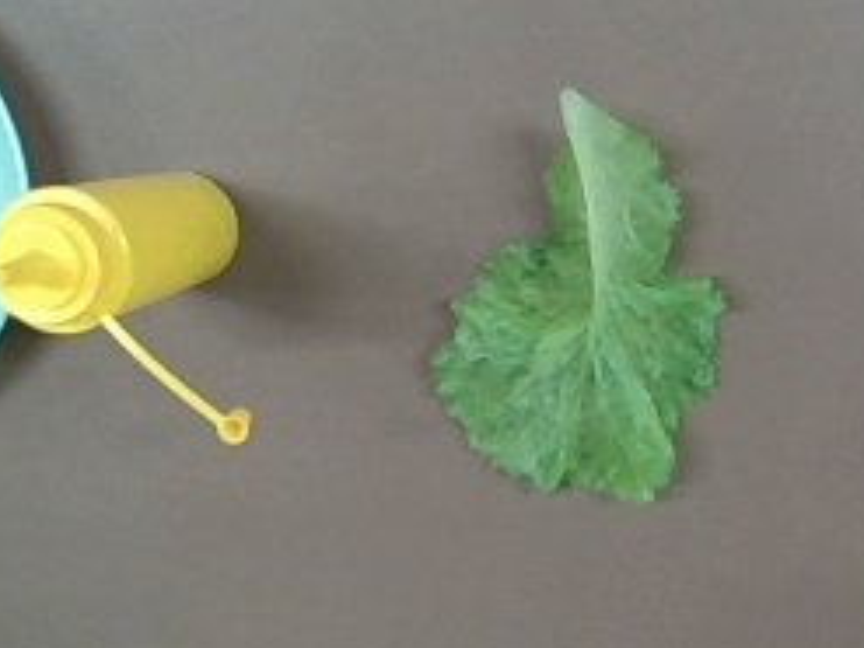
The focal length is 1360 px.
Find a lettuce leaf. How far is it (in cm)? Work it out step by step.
Pixel: (575, 362)
Edge pixels: (517, 474), (670, 186)
Apparent size = sqrt((670 - 517)^2 + (474 - 186)^2) = 326 px
True size ≈ 13.9 cm
Depth = focal length * true size / apparent size = 1360 * 13.9 / 326 = 58.0 cm
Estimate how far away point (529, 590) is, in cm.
60.5
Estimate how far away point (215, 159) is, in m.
0.57
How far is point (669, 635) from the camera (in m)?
0.61
